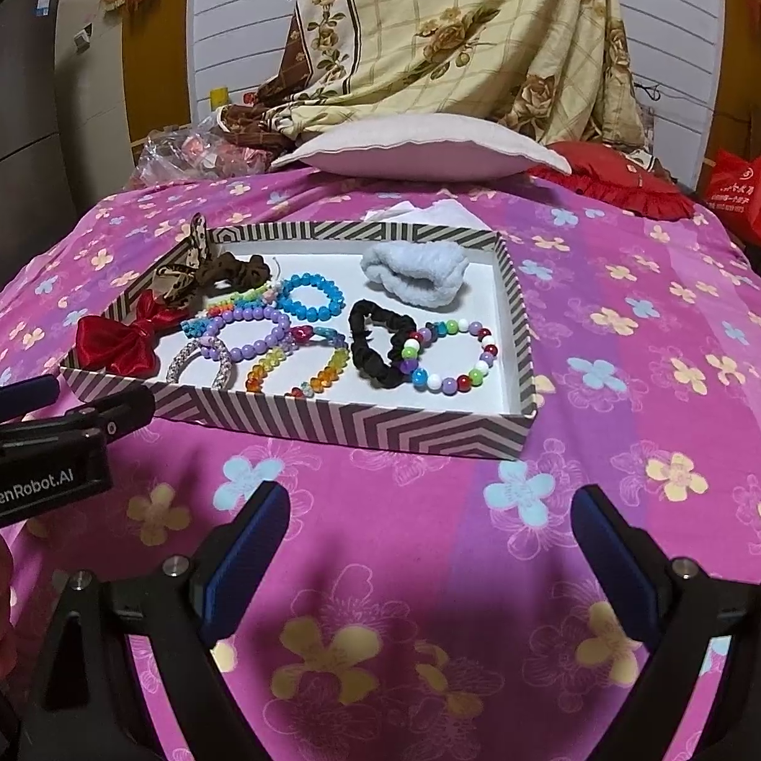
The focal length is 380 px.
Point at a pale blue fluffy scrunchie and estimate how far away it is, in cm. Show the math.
Location: (425, 275)
Edges: (414, 305), (415, 242)
Size in pixels = √((415 − 414)² + (305 − 242)²) = 63 px
Actual size ≈ 5.0 cm
Distance from the camera = focal length × actual size / size in pixels = 380 × 5.0 / 63 = 30.2 cm
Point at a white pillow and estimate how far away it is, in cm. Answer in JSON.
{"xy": [435, 146], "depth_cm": 46.0}
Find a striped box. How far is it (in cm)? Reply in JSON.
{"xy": [270, 415], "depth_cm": 18.5}
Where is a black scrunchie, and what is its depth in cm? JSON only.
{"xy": [366, 359], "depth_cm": 23.0}
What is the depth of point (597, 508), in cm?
9.3
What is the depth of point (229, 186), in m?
0.62
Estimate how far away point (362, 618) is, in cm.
13.7
